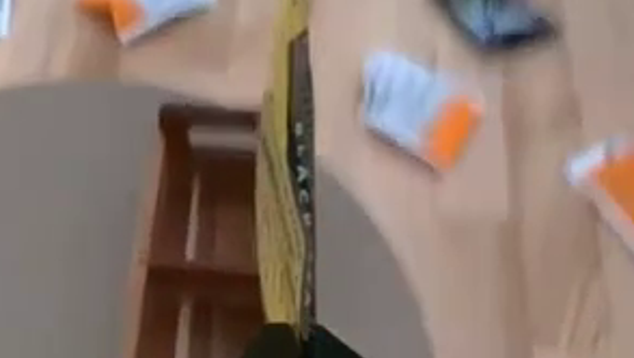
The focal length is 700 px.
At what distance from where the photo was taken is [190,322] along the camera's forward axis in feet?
1.13

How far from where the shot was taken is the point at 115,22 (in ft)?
1.52

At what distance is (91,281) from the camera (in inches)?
14.15

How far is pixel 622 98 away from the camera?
49.5 cm

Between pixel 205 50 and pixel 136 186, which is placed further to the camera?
pixel 205 50

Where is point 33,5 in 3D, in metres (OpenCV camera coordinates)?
(-0.195, -0.119, 0.469)

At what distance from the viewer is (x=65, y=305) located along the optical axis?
1.145ft

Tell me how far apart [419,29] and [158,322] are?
0.28m

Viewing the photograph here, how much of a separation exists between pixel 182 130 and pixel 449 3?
0.25 meters

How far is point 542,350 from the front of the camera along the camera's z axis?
14.90 inches

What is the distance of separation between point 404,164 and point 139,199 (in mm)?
161

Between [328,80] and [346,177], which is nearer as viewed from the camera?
[346,177]

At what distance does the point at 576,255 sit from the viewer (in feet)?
1.37

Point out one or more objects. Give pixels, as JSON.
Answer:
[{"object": "flat yellow-green paper tea sachet", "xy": [290, 169]}]

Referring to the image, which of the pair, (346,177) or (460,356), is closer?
(460,356)

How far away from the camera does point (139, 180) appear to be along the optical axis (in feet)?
1.31

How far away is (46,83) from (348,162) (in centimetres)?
19.6

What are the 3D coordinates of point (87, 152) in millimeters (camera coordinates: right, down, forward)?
(-137, -16, 405)
